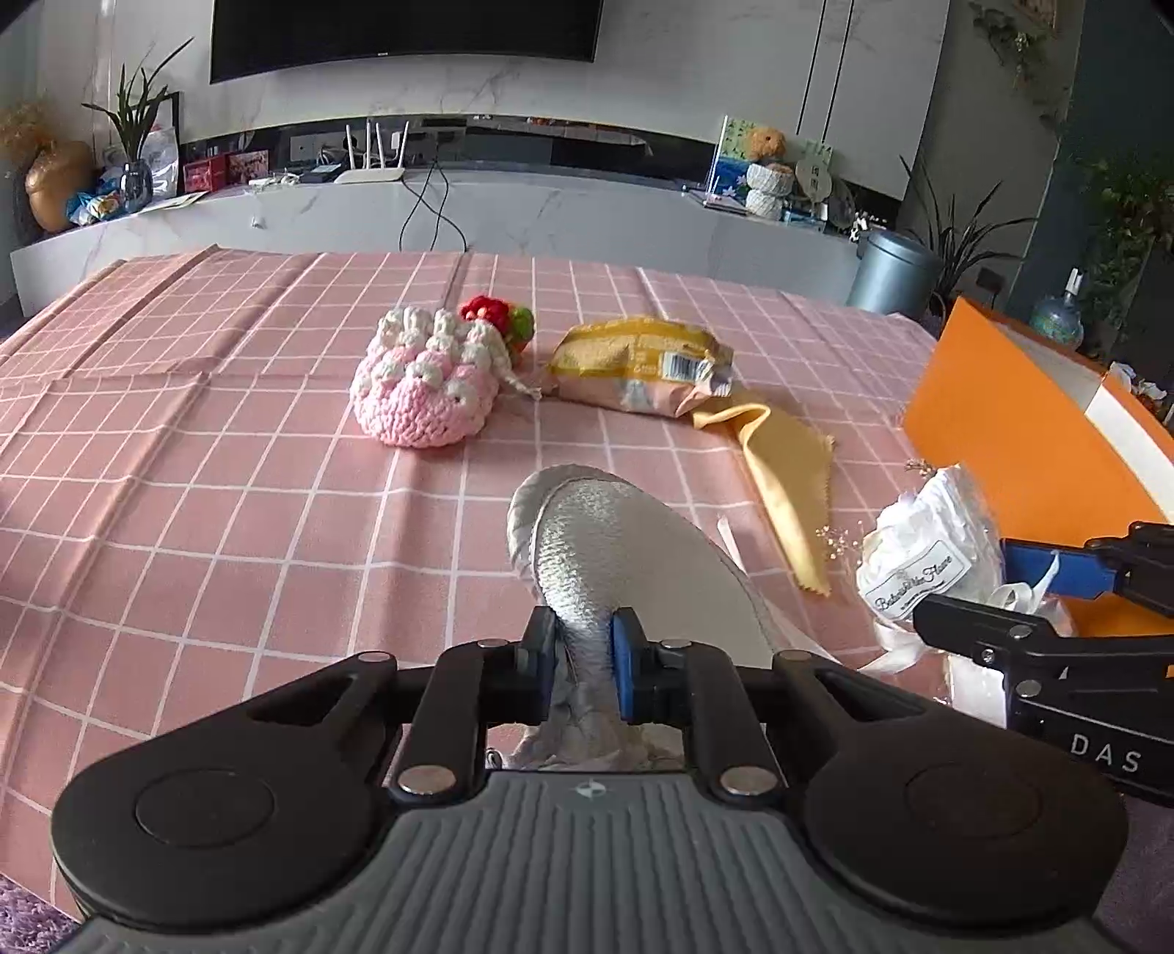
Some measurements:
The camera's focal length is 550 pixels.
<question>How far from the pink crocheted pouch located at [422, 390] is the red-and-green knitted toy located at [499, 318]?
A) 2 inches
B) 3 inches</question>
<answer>B)</answer>
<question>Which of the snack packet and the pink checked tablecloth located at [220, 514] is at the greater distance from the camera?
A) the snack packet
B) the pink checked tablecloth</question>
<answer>A)</answer>
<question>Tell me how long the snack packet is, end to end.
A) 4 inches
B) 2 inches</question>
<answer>A)</answer>
